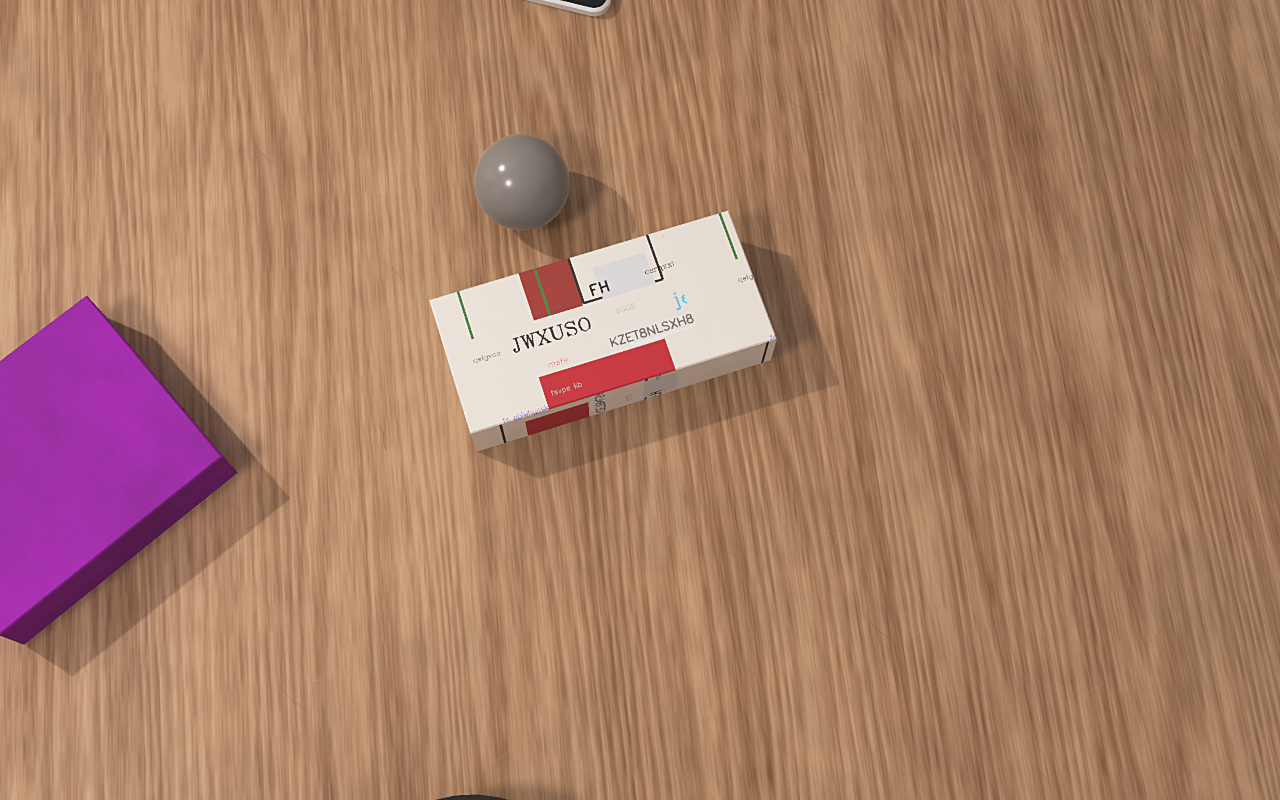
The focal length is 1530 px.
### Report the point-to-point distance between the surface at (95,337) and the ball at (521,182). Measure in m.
0.256

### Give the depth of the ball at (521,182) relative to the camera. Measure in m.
0.881

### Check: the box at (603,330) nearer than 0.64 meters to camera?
no

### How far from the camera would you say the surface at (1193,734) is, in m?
0.847

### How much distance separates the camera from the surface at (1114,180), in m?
0.945

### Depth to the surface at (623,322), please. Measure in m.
0.872

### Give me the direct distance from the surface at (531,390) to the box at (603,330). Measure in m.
0.054

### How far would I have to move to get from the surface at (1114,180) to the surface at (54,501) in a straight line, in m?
0.650

